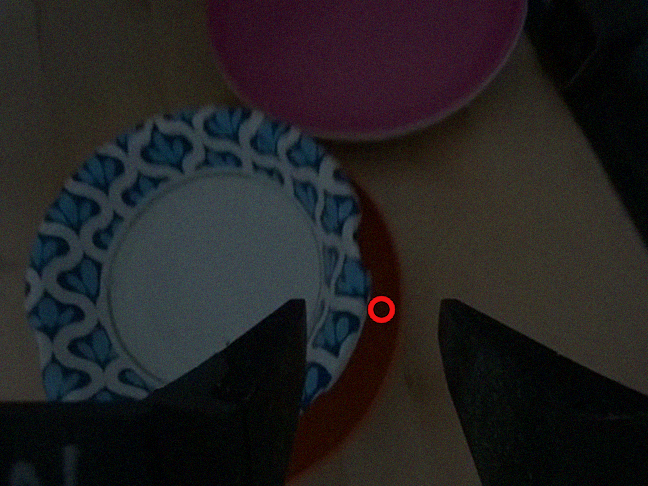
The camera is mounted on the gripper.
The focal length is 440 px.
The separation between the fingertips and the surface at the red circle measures 13 centimetres.
